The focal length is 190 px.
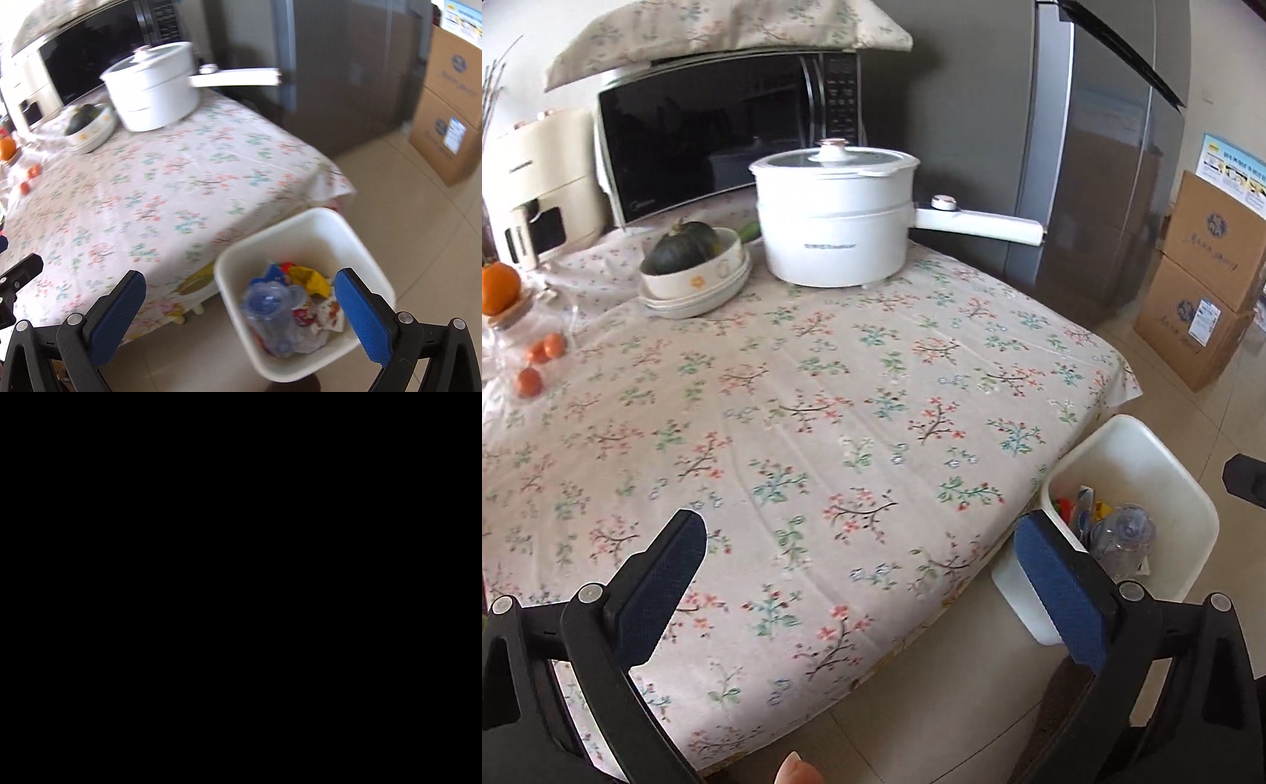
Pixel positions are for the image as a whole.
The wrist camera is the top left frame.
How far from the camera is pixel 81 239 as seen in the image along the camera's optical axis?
31.4 centimetres

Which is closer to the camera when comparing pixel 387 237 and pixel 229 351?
pixel 229 351

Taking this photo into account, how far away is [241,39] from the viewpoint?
53.9 centimetres

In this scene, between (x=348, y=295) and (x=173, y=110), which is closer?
(x=348, y=295)

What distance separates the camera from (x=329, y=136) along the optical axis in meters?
0.661

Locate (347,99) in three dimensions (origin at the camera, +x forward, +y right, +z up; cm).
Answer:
(58.6, 35.1, 34.4)

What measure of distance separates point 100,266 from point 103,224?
0.286 ft

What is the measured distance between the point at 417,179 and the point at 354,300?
90.2 cm

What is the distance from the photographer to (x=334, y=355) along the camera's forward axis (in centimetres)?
21.1

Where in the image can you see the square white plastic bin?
(304, 302)

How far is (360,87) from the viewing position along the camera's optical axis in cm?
57.8

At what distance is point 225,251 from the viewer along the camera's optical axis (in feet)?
1.048

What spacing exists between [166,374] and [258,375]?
0.225 meters

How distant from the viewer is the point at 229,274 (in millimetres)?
324

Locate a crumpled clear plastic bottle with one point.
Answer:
(268, 314)

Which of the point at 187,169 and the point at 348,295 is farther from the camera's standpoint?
the point at 187,169

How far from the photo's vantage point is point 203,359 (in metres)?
0.408

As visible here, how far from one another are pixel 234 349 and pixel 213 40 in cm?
107.5

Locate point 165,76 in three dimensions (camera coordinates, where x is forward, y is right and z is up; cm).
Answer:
(38.8, -17.1, 27.7)
